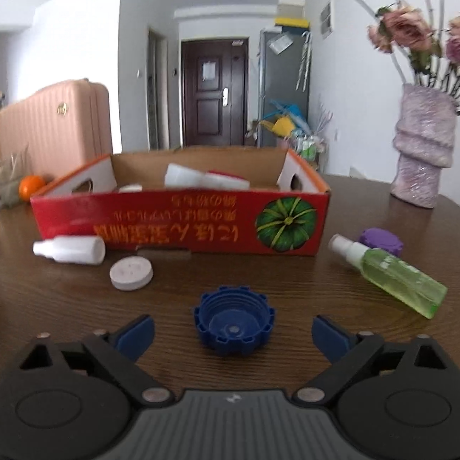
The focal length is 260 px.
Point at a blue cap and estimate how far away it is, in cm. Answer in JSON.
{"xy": [234, 320], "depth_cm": 17.6}
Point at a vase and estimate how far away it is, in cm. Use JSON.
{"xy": [425, 138], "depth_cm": 35.3}
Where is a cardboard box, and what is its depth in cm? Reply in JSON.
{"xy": [279, 216], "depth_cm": 24.2}
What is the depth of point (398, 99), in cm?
77.0
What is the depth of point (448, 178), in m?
0.53
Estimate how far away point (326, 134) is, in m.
1.87
